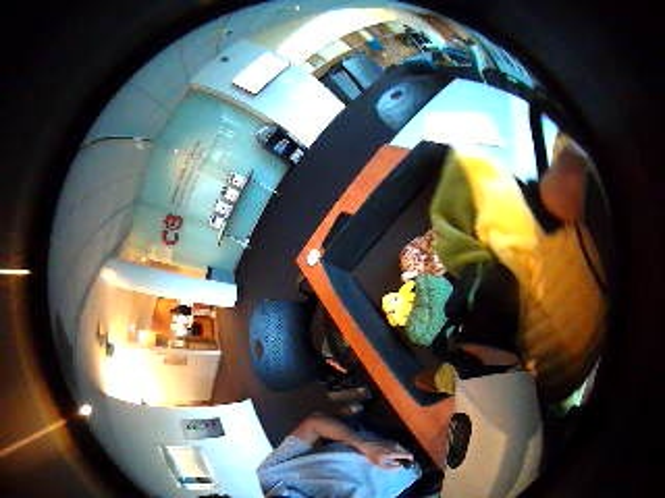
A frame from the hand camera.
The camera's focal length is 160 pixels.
what is distance of pixel 427,368 to the camera
Reply in plain English. Looking through the camera, pixel 427,368 is about 28.8 centimetres away.
What distance separates pixel 435,258 from the camera? Reply in plain English. Relative to the camera, pixel 435,258 sits at a depth of 28.1 centimetres.
Quick one: depth of pixel 437,266? Reply in plain English. The estimated depth of pixel 437,266 from the camera is 27.6 centimetres.
please estimate depth for pixel 348,310
Reply in plain English. The range from the camera to pixel 348,310 is 29.5 centimetres.
From where this photo was taken, how far away is pixel 346,407? Reply in plain English. The camera is separated from pixel 346,407 by 51.0 centimetres.
What's the distance from my viewpoint to pixel 441,318? Reply in plain English. The camera is separated from pixel 441,318 by 24.1 centimetres.
Any idea how far pixel 427,368 is from pixel 441,318? Reply in plain English. In the real scene, pixel 427,368 and pixel 441,318 are separated by 13.4 centimetres, point to point.
